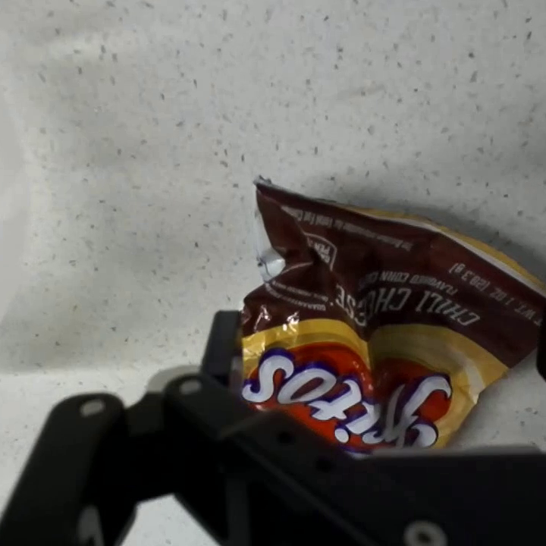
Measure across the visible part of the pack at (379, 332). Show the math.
True span ≈ 11.1 cm
Endpoints: (244, 299), (514, 365)
Span in pixels = √((514 − 244)² + (365 − 299)²) = 278 px
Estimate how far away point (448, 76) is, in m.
0.20
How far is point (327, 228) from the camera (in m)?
0.19
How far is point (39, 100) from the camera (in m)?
0.23
